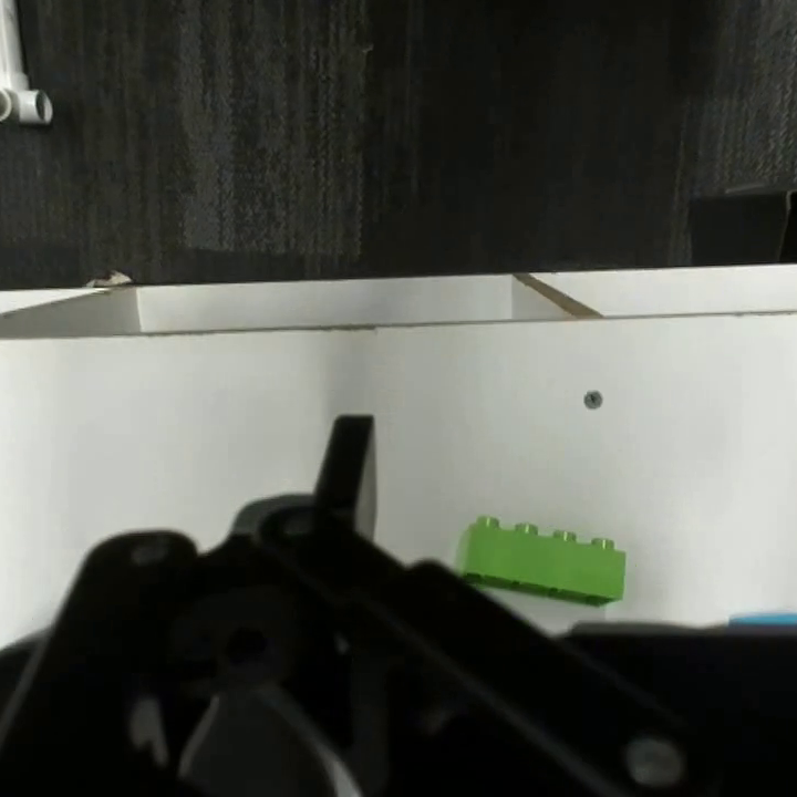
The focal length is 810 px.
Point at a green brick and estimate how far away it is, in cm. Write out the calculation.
Location: (546, 561)
Endpoints: (458, 546), (624, 577)
Size in the image = √((624 − 458)² + (577 − 546)²) = 169 px
Actual size ≈ 6.6 cm
Distance = focal length × actual size / size in the image = 810 × 6.6 / 169 = 31.6 cm
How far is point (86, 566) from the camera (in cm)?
10.5
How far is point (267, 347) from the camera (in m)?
0.33
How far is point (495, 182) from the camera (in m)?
1.12
